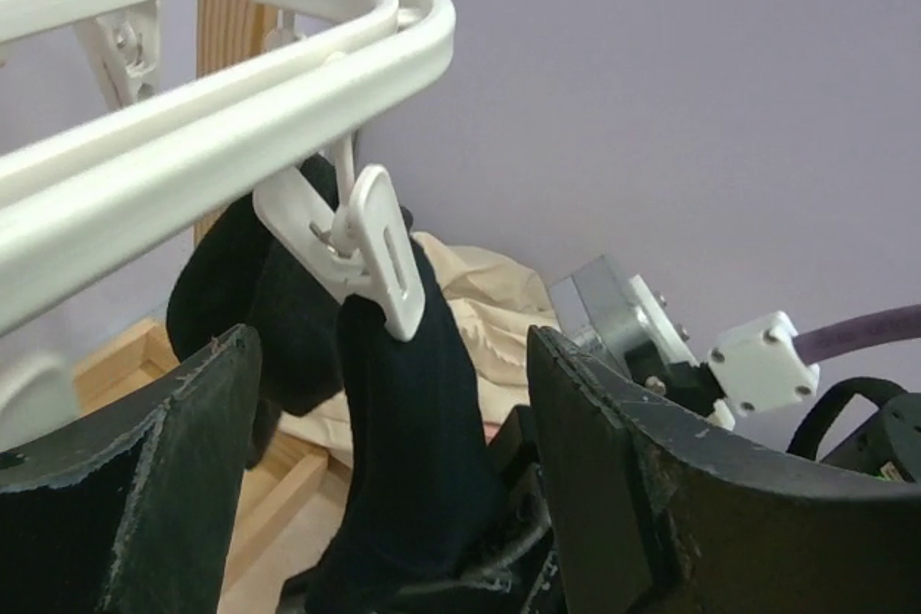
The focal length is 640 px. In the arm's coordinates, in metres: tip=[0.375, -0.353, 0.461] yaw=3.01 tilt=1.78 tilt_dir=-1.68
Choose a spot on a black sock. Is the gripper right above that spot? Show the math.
Black sock: pixel (425, 484)
Spot straight below the gripper: (343, 556)
Offset right in the image ≈ 0.020 m
Offset up in the image ≈ 0.002 m
Image right, in the arm's axes = (cos(yaw), sin(yaw)) = (cos(3.01), sin(3.01)) = (-0.991, 0.131)
Image up, in the arm's axes = (-sin(yaw), cos(yaw)) = (-0.131, -0.991)
Move = offset right * image right + offset up * image up = 0.020 * (-0.991, 0.131) + 0.002 * (-0.131, -0.991) = (-0.020, 0.001) m
Goal = tip + move = (0.375, -0.353) + (-0.020, 0.001) = (0.355, -0.352) m
Length of the move = sqrt((-0.020)^2 + 0.001^2) = 0.02002 m
Lined up (within 0.02 m)? 0.02002 >= 0.02, so no
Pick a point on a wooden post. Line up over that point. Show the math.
Wooden post: pixel (235, 19)
Spot straight below the gripper: (343, 556)
Offset right in the image ≈ -0.082 m
Offset up in the image ≈ 0.247 m
Image right, in the arm's axes = (cos(yaw), sin(yaw)) = (cos(3.01), sin(3.01)) = (-0.991, 0.131)
Image up, in the arm's axes = (-sin(yaw), cos(yaw)) = (-0.131, -0.991)
Move = offset right * image right + offset up * image up = -0.082 * (-0.991, 0.131) + 0.247 * (-0.131, -0.991) = (0.049, -0.256) m
Goal = tip + move = (0.375, -0.353) + (0.049, -0.256) = (0.424, -0.609) m
Length of the move = sqrt(0.049^2 + (-0.256)^2) = 0.261 m
Lined up before the move (within 0.02 m)? 0.261 >= 0.02, so no
